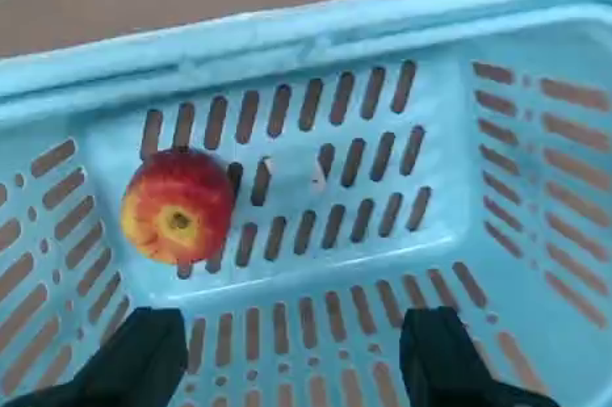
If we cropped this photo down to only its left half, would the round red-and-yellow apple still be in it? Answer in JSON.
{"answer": "yes"}
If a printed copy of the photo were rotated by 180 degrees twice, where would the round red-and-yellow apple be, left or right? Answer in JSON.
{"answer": "left"}
